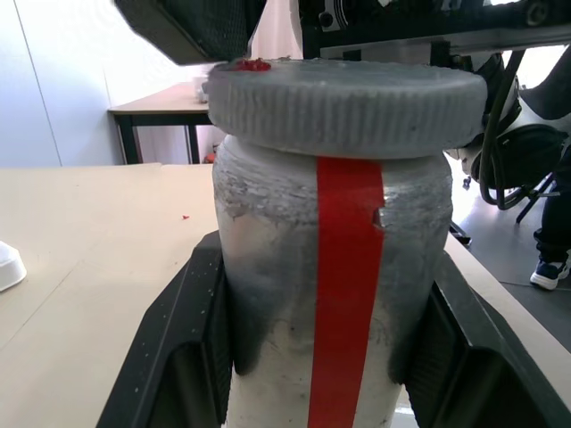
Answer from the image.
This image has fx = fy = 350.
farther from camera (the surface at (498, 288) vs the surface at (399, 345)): The surface at (498, 288)
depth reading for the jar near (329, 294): 60 millimetres
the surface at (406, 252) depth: 59 millimetres
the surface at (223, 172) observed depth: 63 millimetres
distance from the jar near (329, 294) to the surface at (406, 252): 15 millimetres
